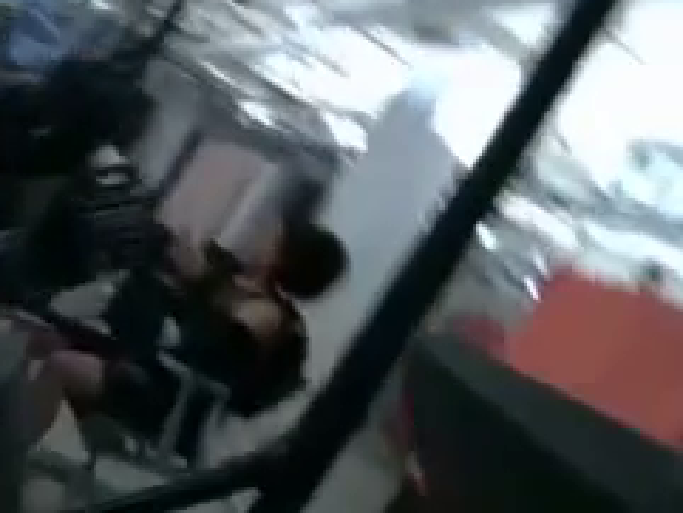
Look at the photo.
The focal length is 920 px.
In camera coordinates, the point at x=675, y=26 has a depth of 378 cm.
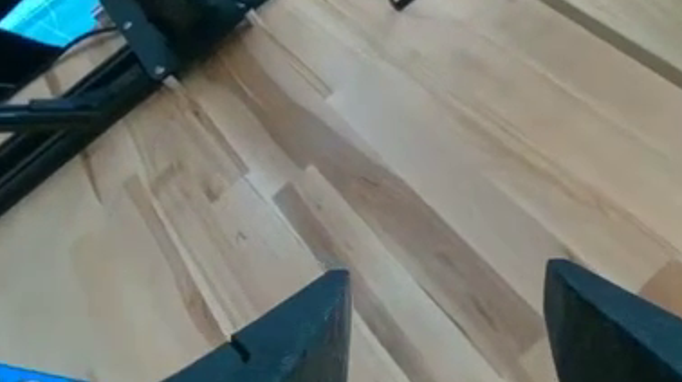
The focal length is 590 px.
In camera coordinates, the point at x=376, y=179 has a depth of 46 cm.
